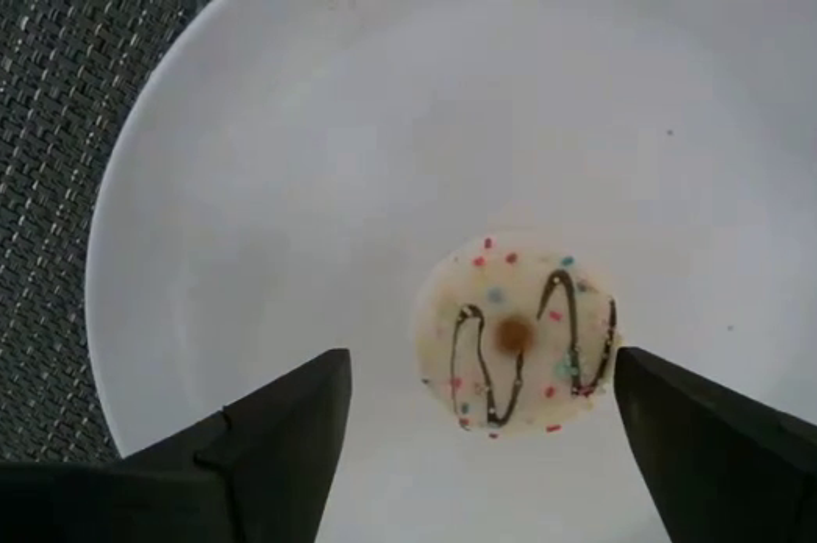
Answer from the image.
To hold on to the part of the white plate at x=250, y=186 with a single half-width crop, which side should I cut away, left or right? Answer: Right.
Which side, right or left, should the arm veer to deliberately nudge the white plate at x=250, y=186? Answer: Left.
